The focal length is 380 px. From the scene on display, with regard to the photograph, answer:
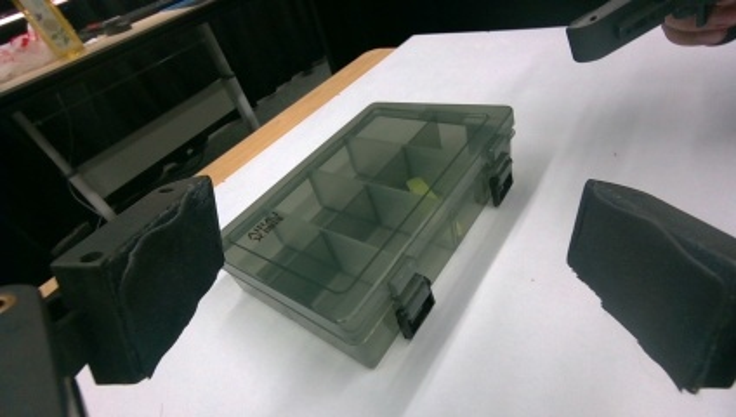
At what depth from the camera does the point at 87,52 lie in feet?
3.098

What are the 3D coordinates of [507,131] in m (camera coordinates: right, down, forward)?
(0.099, -0.055, 0.266)

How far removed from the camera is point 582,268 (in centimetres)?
8.9

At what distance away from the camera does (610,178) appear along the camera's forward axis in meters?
0.265

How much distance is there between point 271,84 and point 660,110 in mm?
2344

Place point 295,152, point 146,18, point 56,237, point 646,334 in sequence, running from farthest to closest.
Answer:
1. point 56,237
2. point 146,18
3. point 295,152
4. point 646,334

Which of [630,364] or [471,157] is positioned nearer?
[630,364]

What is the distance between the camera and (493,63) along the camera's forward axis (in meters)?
0.461

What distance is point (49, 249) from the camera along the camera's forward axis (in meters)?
1.643

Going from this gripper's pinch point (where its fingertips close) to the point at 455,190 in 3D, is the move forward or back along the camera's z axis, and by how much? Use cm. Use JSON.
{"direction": "forward", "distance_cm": 11.6}

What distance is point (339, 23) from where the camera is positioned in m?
1.511

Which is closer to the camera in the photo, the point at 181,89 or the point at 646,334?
the point at 646,334

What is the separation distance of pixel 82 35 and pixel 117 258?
1501 millimetres

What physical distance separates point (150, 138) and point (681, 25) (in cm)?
175.7

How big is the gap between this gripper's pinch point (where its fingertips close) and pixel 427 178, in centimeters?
18.6

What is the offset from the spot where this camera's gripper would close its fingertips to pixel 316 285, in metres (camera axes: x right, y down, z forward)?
(-0.031, 0.044, 0.085)

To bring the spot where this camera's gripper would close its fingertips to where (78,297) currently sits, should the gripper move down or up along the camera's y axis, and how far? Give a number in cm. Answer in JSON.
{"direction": "down", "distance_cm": 1.9}

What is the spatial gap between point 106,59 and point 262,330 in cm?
100.8

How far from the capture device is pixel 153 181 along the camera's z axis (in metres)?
1.955

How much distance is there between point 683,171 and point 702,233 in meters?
0.245

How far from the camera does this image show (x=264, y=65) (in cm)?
230.1

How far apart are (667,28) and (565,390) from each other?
0.226m

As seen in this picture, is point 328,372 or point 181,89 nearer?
point 328,372

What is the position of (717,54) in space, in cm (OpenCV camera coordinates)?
(32.5, -14.3, 34.8)

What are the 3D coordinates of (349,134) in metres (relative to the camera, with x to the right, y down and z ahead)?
(-0.016, -0.064, 0.326)

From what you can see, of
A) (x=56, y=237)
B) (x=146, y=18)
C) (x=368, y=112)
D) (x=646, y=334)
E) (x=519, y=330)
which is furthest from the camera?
(x=56, y=237)

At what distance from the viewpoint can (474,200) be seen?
250 millimetres
